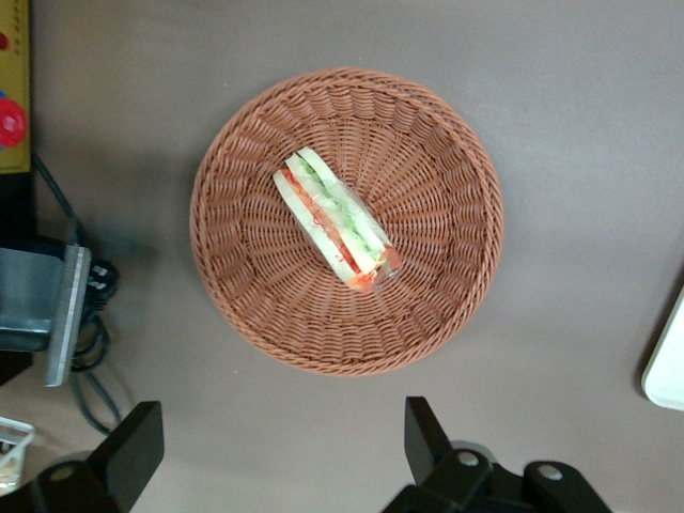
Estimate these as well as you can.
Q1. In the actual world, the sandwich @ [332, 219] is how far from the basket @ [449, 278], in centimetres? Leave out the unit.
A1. 15.2

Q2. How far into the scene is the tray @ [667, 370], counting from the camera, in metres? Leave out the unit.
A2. 0.471

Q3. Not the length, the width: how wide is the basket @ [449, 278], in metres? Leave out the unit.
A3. 0.290

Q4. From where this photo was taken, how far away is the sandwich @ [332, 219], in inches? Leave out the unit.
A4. 13.6

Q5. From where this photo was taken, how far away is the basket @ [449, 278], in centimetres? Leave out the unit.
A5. 42.6

